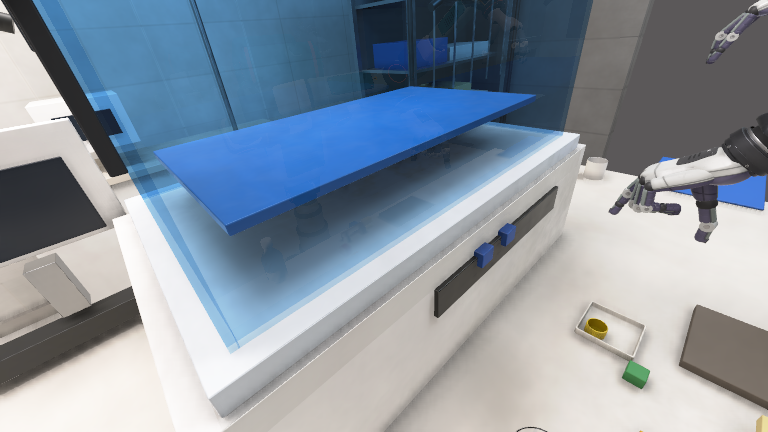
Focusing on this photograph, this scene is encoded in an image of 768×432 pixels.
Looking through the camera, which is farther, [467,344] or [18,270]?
[18,270]

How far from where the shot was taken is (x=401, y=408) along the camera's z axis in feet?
1.72

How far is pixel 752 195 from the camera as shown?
997mm

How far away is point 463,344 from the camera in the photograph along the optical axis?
24.89 inches

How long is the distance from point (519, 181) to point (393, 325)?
36.6 cm

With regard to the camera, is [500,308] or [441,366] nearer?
[441,366]

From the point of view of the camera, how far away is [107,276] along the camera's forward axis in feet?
4.99

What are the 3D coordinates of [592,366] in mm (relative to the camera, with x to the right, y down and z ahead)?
(394, 284, 571)

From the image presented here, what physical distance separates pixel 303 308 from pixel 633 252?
0.91 m

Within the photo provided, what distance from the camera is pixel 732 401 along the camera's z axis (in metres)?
0.50

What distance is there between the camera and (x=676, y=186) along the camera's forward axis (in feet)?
1.36

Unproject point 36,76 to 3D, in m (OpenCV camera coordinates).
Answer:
(-1.816, -0.729, 1.579)

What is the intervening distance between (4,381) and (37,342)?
0.09m

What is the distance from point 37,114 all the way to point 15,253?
1.06 meters

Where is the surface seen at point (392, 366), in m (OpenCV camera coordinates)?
(0.013, 0.224, 0.450)

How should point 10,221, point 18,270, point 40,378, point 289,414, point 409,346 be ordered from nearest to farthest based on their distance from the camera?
point 289,414
point 409,346
point 10,221
point 40,378
point 18,270

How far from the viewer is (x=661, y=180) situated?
1.394ft

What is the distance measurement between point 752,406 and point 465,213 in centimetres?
56.8

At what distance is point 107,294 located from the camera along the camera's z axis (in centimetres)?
154.5

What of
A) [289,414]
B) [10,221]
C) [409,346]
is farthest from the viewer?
[10,221]

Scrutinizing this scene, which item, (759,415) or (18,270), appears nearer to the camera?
(759,415)

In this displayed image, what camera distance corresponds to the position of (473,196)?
52.3 cm

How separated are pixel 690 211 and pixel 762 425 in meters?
0.75
